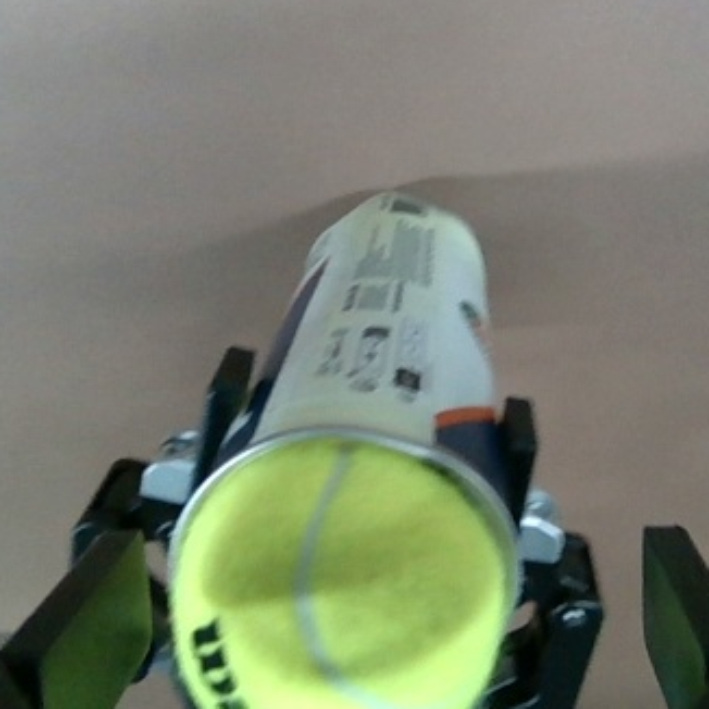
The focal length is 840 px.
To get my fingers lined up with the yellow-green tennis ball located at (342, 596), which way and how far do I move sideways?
Maybe 0.01m left.
